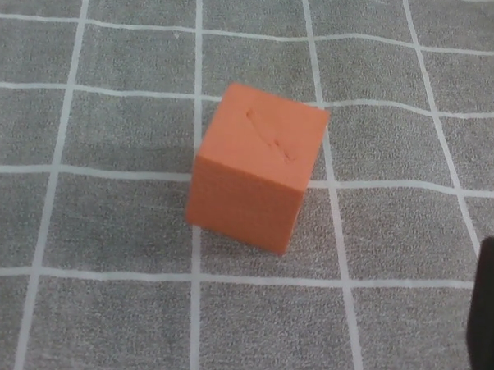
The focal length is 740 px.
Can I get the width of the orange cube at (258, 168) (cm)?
Looks like 3 centimeters.
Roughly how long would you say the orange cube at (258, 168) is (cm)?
That's around 5 centimeters.
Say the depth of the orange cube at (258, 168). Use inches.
Depth: 9 inches.
